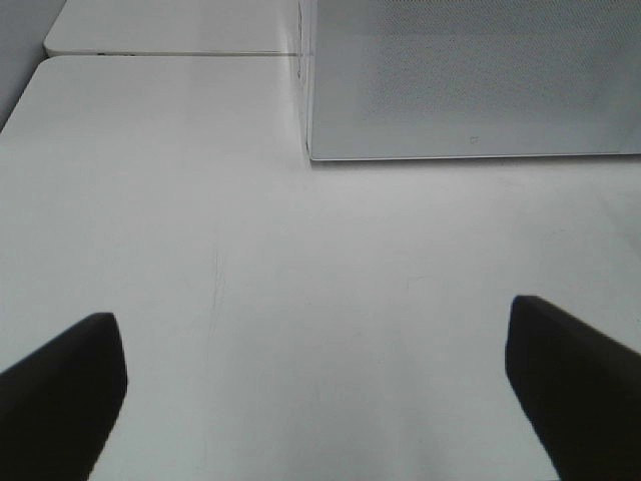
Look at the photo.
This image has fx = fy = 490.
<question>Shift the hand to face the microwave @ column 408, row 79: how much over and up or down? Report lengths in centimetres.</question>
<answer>Right: 8.8cm, up: 3.0cm.</answer>
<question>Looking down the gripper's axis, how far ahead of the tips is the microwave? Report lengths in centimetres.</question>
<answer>37.2cm.</answer>
